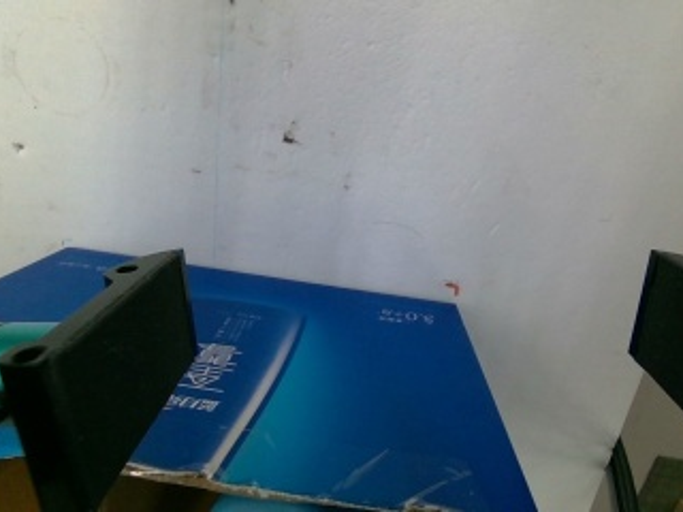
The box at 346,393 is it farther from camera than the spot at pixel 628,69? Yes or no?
No.
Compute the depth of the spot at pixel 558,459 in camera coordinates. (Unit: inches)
13.2
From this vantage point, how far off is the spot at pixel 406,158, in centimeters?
26.9
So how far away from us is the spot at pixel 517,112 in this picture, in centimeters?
25.7
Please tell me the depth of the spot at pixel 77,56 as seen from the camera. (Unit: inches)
10.2
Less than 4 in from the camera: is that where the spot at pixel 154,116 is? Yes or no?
No.
